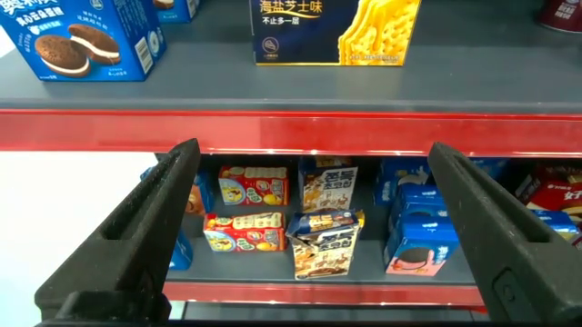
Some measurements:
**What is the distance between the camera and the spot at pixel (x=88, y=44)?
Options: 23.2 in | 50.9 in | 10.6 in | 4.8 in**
10.6 in

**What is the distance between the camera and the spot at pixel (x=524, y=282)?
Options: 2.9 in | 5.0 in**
2.9 in

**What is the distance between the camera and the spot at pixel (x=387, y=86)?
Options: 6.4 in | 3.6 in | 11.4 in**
11.4 in

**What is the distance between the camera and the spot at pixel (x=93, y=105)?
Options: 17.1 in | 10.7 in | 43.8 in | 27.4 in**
10.7 in

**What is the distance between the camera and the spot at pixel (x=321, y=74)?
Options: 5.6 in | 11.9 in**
11.9 in

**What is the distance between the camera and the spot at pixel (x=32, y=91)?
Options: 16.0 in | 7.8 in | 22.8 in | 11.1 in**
11.1 in

